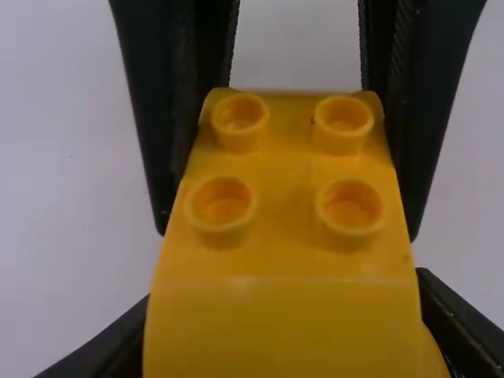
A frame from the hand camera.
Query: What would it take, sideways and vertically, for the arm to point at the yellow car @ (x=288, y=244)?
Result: Jog 1 mm left and 42 mm up.
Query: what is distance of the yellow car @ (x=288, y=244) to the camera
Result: 48 mm or so.
